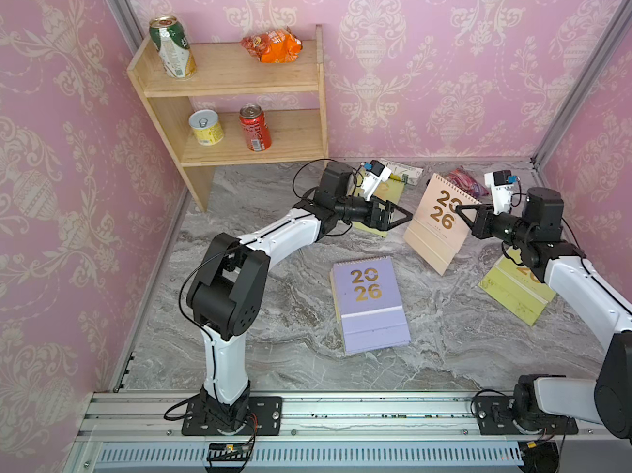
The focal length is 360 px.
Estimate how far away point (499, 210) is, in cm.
75.2
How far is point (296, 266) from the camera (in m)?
0.979
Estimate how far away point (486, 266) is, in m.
0.977
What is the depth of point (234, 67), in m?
0.836
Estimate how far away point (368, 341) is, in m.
0.834
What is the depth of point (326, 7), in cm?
87.1
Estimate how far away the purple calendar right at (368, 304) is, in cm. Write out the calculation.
Opposite edges: (334, 310), (401, 299)
Actual size ≈ 16.4 cm
Apparent size = √((401 − 334)² + (310 − 299)²) = 68 px
Distance from the camera = focal length × actual size / apparent size = 360 × 16.4 / 68 = 86.8 cm
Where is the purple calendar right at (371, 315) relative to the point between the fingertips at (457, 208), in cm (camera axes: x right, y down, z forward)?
-20.1, 25.5, 0.8
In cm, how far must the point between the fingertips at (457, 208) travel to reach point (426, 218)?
9.0
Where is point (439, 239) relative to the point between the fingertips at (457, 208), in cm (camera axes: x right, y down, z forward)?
-3.3, 7.7, 4.1
